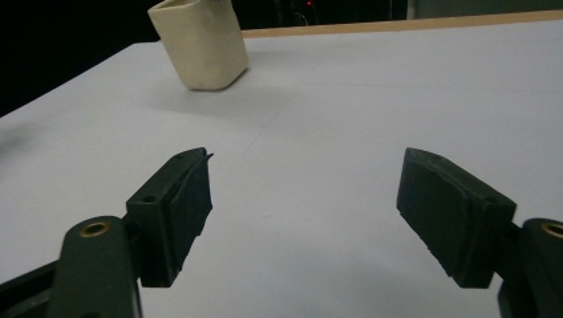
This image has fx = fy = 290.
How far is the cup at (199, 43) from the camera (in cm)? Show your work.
Real size: about 9.5 cm
Endpoints: (167, 54), (239, 30)
Size in the image = sqrt((239 - 167)^2 + (54 - 30)^2) = 76 px
Depth = focal length * real size / size in the image = 290 * 9.5 / 76 = 36.2 cm
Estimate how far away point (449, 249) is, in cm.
7.7
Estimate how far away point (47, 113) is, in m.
0.46
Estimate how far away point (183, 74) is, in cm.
37.7
